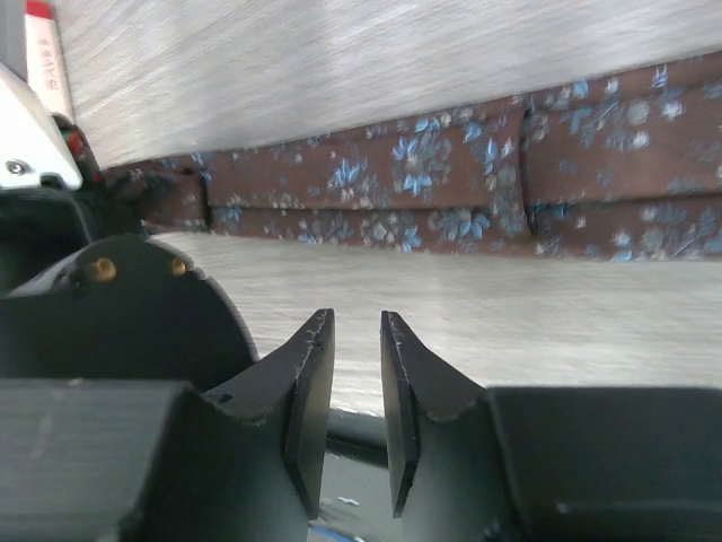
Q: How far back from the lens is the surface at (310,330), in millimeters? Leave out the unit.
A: 124
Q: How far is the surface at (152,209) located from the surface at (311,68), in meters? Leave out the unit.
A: 0.130
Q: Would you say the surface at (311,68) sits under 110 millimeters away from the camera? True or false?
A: false
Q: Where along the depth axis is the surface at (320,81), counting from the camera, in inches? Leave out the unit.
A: 8.8
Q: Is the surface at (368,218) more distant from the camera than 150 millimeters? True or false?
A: true
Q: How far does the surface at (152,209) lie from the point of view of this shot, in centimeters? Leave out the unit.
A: 26.9
